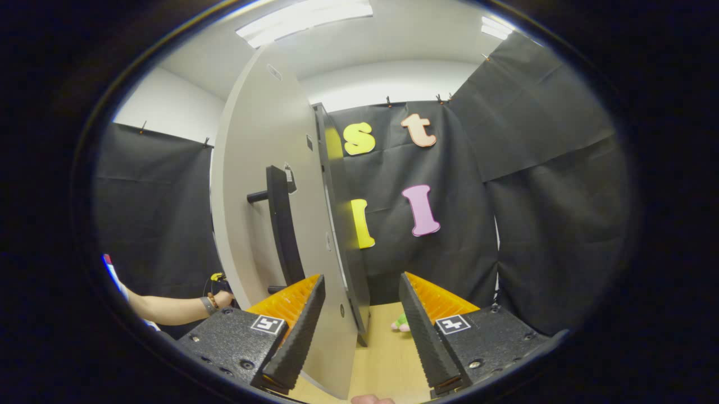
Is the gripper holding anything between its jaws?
No, it doesn't appear to be holding anything.
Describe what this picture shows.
A fisheye view past two black and orange gripper jaws shows an open pale door with a dark handle, colourful letters on black cloth, and a person's arm at the left.
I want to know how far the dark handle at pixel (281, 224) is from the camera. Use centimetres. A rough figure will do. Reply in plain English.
From where the picture was taken, the dark handle at pixel (281, 224) is about 13 cm away.
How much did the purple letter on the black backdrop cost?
Can't tell from the photo.
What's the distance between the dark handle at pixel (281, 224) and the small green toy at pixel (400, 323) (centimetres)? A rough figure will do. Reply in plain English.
In the real scene, the dark handle at pixel (281, 224) and the small green toy at pixel (400, 323) are separated by 58 cm, point to point.
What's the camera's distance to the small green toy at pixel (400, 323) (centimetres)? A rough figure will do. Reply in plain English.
The camera is separated from the small green toy at pixel (400, 323) by 47 cm.
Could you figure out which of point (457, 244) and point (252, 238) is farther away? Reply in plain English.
Checking point (457, 244) against point (252, 238), the farther from the camera turns out to be point (457, 244).
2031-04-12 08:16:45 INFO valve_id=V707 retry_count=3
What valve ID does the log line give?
V707
